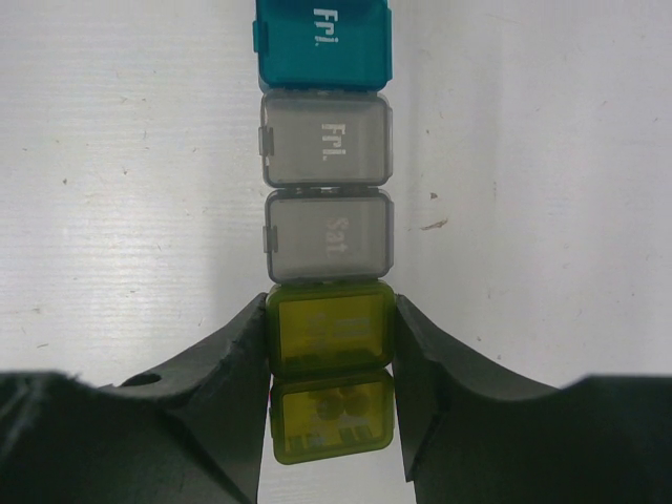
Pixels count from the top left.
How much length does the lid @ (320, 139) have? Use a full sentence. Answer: The span of the lid @ (320, 139) along its longest direction is 1.5 in.
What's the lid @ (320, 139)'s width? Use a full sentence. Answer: The span of the lid @ (320, 139) from edge to edge is 1.1 in.
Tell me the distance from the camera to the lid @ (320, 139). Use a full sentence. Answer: From the viewpoint of this photo, the lid @ (320, 139) is 4.7 in away.
